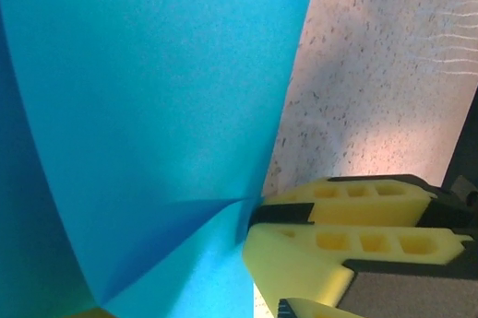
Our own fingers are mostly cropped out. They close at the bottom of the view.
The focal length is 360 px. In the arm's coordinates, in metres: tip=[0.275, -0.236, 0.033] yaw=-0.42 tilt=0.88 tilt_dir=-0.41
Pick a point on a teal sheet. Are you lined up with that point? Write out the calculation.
Teal sheet: pixel (124, 85)
Spot straight below the gripper: (157, 275)
Offset right in the image ≈ -0.004 m
Offset up in the image ≈ 0.056 m
Image right, in the arm's axes = (cos(yaw), sin(yaw)) = (cos(-0.42), sin(-0.42)) = (0.913, -0.408)
Image up, in the arm's axes = (-sin(yaw), cos(yaw)) = (0.408, 0.913)
Move = offset right × image right + offset up × image up = -0.004 × (0.913, -0.408) + 0.056 × (0.408, 0.913) = (0.019, 0.053) m
Goal = tip + move = (0.275, -0.236) + (0.019, 0.053) = (0.294, -0.183) m
Length of the move = √(0.019² + 0.053²) = 0.056 m
Lined up (within 0.02 m)? 0.056 ≥ 0.02, so no
